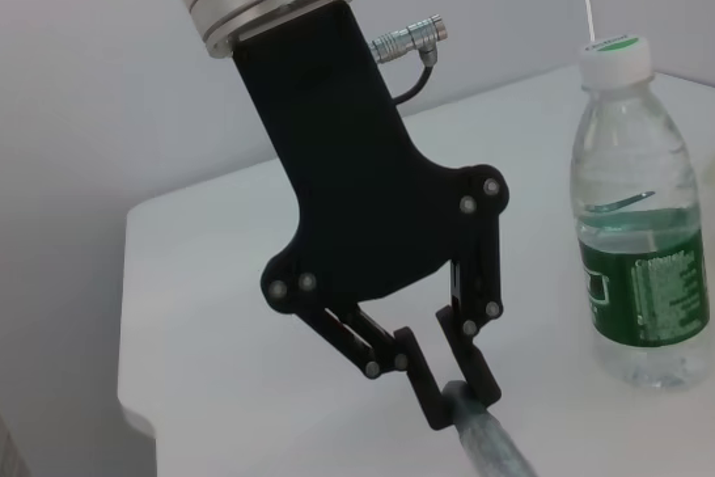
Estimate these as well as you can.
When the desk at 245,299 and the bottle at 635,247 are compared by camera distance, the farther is the desk.
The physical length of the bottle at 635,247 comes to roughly 0.18 m.
